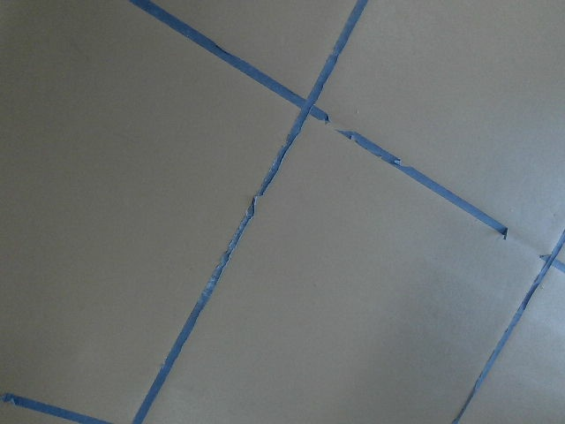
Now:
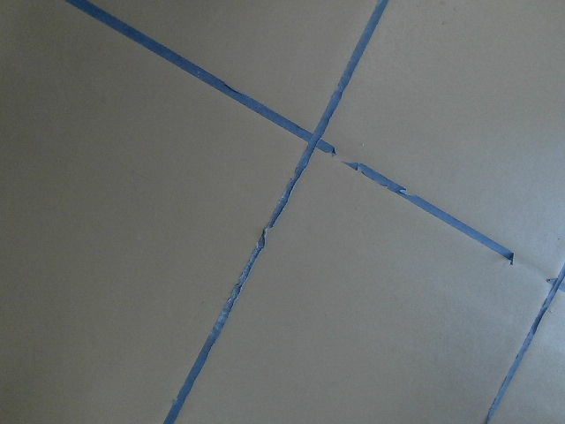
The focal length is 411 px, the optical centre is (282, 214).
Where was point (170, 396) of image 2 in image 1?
[158, 360]
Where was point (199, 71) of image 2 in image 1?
[188, 31]
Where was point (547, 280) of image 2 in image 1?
[541, 256]
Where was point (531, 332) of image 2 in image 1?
[522, 307]
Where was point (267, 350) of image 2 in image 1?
[256, 317]
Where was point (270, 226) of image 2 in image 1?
[260, 194]
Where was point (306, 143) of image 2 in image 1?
[299, 109]
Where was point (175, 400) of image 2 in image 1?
[162, 364]
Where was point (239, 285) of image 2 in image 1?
[228, 253]
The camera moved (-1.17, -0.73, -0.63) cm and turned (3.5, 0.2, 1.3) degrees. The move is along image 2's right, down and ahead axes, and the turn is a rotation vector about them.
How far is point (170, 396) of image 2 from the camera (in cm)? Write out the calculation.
In image 1: (158, 360)
Lens distortion: small
Without the rotation = (158, 360) rotated by (-3.5, -0.2, -1.3) degrees = (157, 392)
Shift in x = 157 - 170 = -13 px
Pixels from centre = 157 - 282 = -125 px
Depth = (focal length * move right - pixels from centre * move ahead) / shift = (411 * (-1.17) - (-125) * (-0.63)) / (-13) = (-480.87 - 78.75) / (-13) = -559.62 / (-13) = 43.0 cm
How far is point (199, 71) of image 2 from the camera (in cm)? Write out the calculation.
In image 1: (188, 31)
Lens distortion: small
Without the rotation = (188, 31) rotated by (-3.5, -0.2, -1.3) degrees = (185, 62)
Shift in x = 185 - 199 = -14 px
Pixels from centre = 185 - 282 = -97 px
Depth = (focal length * move right - pixels from centre * move ahead) / shift = (411 * (-1.17) - (-97) * (-0.63)) / (-14) = (-480.87 - 61.11) / (-14) = -541.98 / (-14) = 38.7 cm
